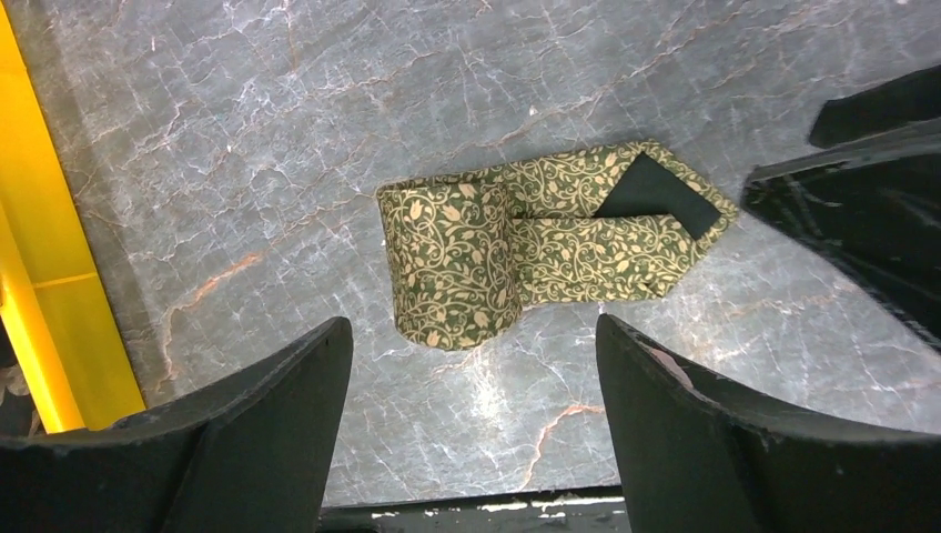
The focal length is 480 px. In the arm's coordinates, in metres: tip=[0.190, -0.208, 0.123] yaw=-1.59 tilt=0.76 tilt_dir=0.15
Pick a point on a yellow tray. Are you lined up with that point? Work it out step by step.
Yellow tray: pixel (57, 317)
Going straight down, the gripper lands at: (490, 299)
Error right in the image ≈ -0.249 m
Error up in the image ≈ -0.023 m
Image right, in the arm's axes = (cos(yaw), sin(yaw)) = (cos(-1.59), sin(-1.59)) = (-0.019, -1.000)
Image up, in the arm's axes = (-sin(yaw), cos(yaw)) = (1.000, -0.019)
Move = error right * image right + error up * image up = -0.249 * (-0.019, -1.000) + (-0.023) * (1.000, -0.019) = (-0.018, 0.249) m
New position = tip + move = (0.190, -0.208) + (-0.018, 0.249) = (0.172, 0.041) m
Length of the move = sqrt((-0.018)^2 + 0.249^2) = 0.250 m
Lined up (within 0.02 m)? 0.250 >= 0.02, so no
